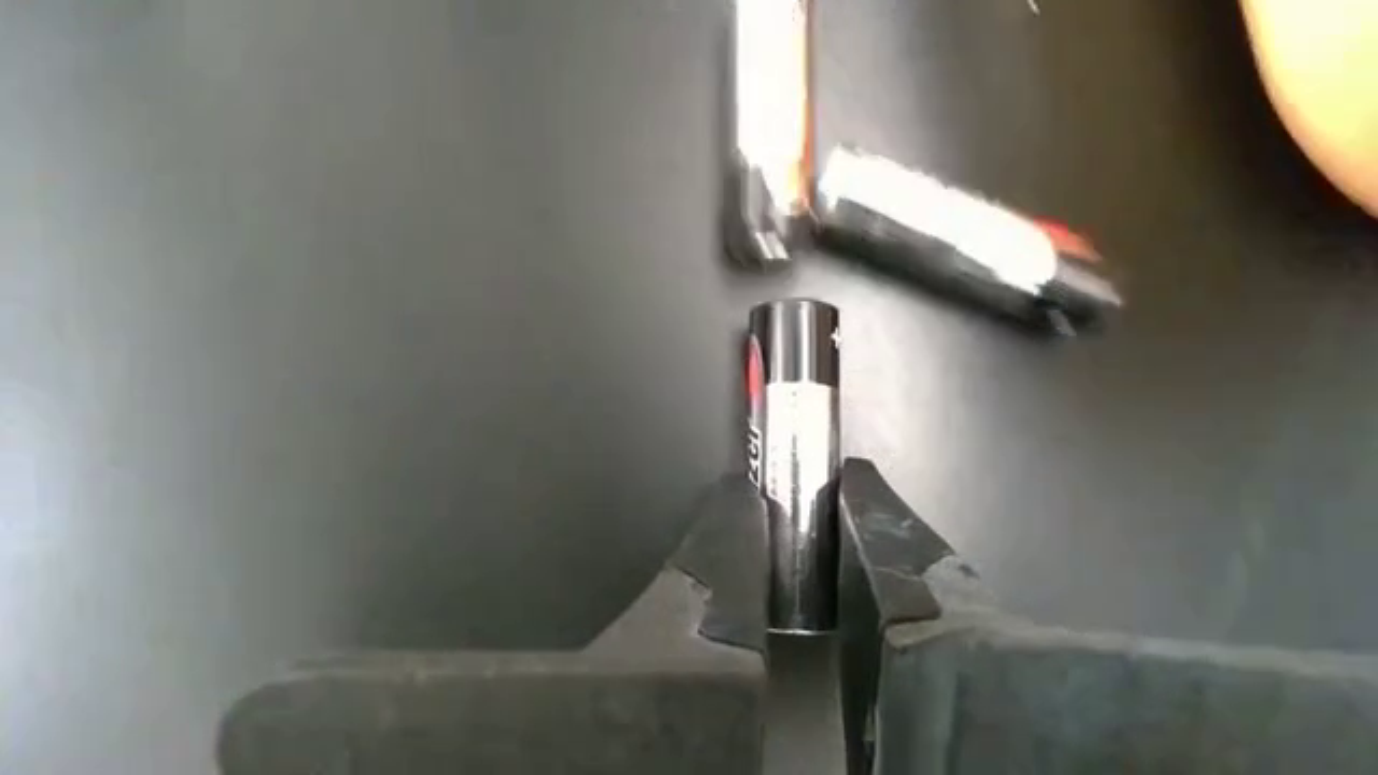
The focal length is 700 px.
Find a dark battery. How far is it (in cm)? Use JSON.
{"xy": [791, 334], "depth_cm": 10.1}
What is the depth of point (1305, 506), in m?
0.112
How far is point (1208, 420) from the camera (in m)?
0.113
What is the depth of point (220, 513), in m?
0.106
